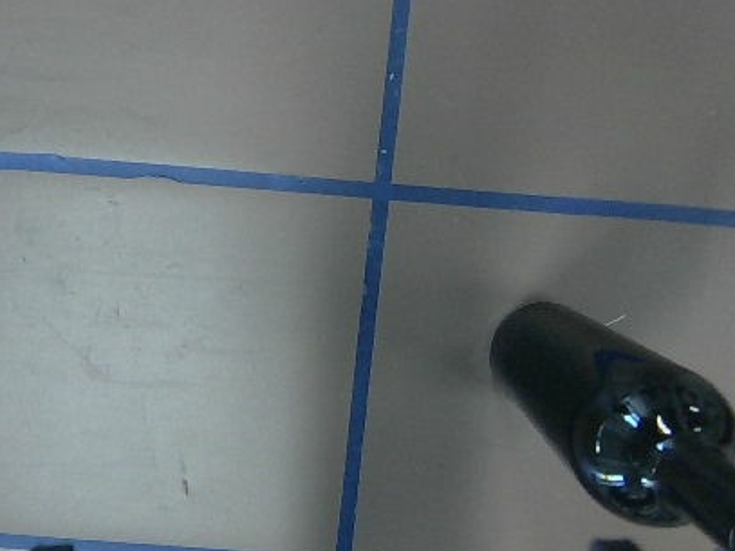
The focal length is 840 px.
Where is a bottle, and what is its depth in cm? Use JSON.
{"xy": [647, 434], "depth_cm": 34.5}
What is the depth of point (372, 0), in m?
0.480
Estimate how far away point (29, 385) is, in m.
0.512
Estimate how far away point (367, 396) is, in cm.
51.5
